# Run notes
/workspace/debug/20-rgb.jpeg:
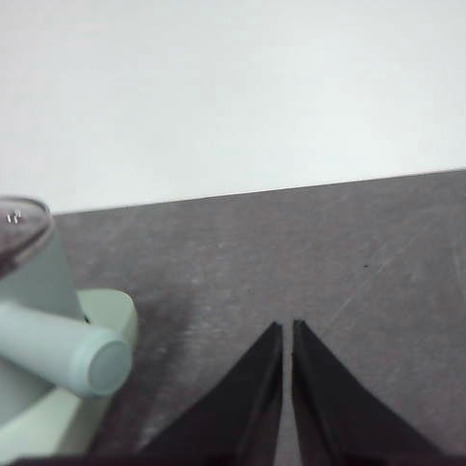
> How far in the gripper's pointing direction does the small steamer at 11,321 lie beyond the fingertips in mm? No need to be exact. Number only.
89
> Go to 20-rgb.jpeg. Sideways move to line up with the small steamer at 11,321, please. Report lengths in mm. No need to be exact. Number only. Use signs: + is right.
-141
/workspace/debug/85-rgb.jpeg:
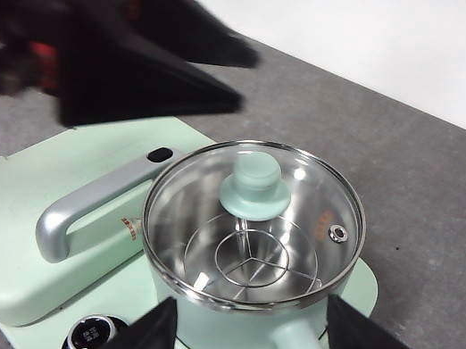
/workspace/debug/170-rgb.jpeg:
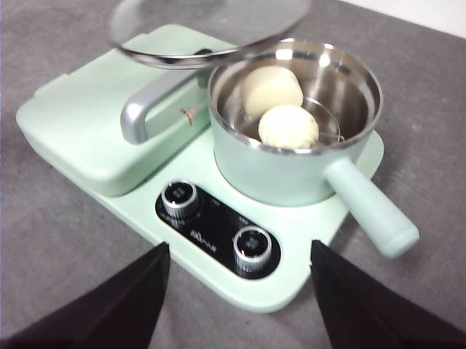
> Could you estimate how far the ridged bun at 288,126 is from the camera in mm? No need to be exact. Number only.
296
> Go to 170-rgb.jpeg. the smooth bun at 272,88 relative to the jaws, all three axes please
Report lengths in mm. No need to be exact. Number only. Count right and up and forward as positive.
(+33, +32, +232)
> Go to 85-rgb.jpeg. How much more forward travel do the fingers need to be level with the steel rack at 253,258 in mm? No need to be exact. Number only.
184
